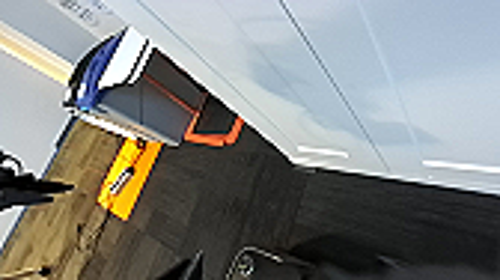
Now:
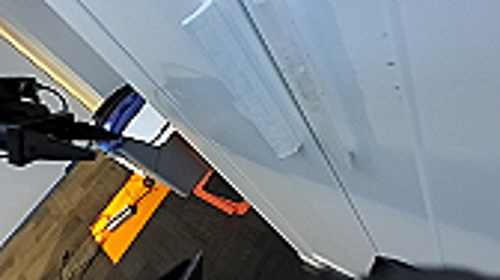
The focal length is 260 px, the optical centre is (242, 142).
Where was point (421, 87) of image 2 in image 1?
out of view
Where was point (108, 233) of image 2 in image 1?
[113, 198]
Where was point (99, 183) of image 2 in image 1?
[95, 159]
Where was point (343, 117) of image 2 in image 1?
out of view
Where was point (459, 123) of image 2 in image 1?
out of view
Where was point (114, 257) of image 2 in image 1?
[123, 215]
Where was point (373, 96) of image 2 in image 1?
out of view
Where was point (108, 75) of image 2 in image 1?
[72, 40]
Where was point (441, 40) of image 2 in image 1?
out of view
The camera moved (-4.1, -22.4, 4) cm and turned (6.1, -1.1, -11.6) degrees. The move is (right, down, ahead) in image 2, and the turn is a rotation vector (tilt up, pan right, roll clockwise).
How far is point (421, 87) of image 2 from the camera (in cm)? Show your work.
Match in image 1: out of view, so can't triangulate
Depth by eye ≈ 18.1 cm
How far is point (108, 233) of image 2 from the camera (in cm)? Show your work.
Match in image 1: (113, 198)
Lens distortion: small
With the camera's turn undone = (113, 198) rotated by (-6.1, 1.1, 11.6) degrees = (105, 199)
Parallax in y = 199 - 233 = -34 px
Pixels from centre = 199 - 142 = 57 px
Depth = (focal length × move down - pixels from centre × move ahead) / parallax = (260 × (-22.4) - 57 × 4) / (-34) = (-5824 - 228) / (-34) = -6052 / (-34) = 178.0 cm
